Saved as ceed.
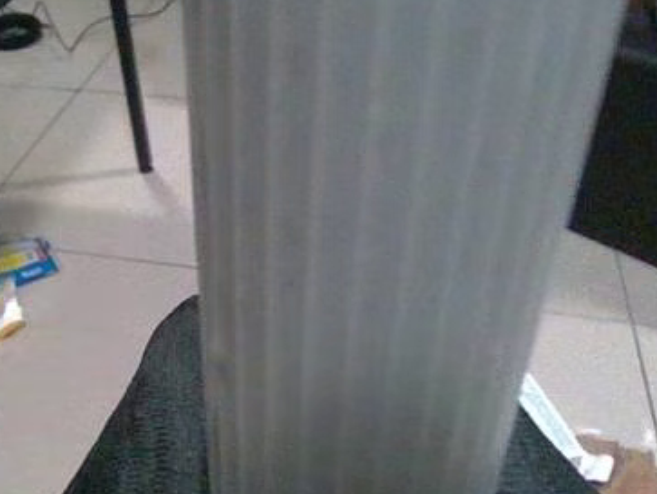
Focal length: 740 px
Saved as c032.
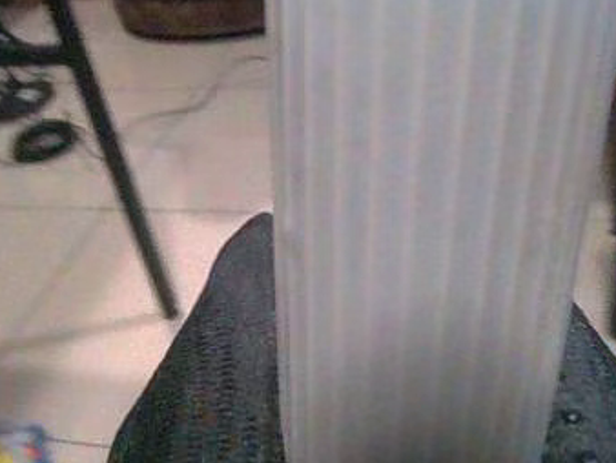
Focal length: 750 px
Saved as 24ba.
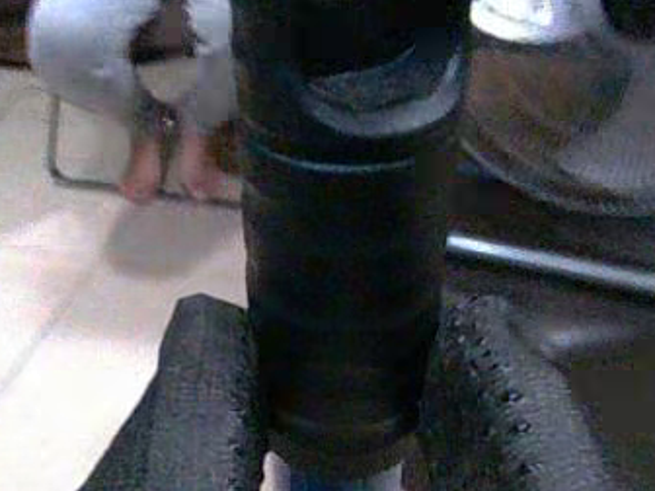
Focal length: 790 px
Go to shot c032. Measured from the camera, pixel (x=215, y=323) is 0.07 m away.
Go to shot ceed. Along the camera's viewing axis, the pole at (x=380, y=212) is 0.05 m out.
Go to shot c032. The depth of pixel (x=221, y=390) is 0.06 m.
